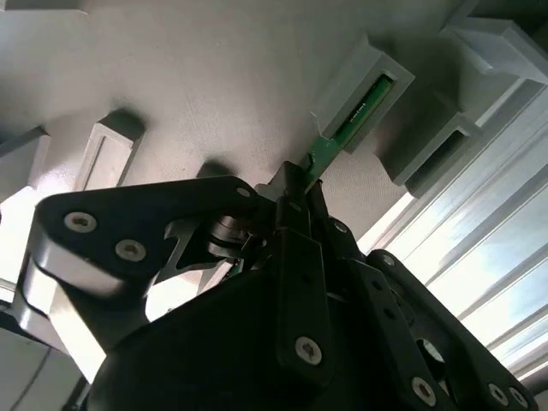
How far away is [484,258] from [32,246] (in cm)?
21.2

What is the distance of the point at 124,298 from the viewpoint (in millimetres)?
71

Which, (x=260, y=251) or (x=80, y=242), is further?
(x=260, y=251)

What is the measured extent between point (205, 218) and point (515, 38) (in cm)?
10.4

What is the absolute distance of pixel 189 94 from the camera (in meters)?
0.15

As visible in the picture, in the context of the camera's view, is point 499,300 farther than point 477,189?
Yes

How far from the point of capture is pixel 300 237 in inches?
3.95

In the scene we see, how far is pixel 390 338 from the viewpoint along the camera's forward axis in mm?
77

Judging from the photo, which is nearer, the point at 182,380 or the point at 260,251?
the point at 182,380

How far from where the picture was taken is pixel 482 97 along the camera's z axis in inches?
5.59

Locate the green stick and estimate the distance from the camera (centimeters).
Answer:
(342, 128), 12.9 centimeters

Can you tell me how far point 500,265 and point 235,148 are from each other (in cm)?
16.6

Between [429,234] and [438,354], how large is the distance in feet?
0.32

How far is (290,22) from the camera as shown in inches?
5.12

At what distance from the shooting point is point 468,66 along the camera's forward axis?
5.33 inches

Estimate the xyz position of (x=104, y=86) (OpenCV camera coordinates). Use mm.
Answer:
(-73, -50, 145)

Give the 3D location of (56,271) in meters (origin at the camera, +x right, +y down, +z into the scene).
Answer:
(-0.045, 0.014, 0.070)

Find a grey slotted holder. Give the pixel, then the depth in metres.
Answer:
(368, 73), 0.114 metres

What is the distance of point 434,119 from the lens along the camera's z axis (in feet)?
0.43
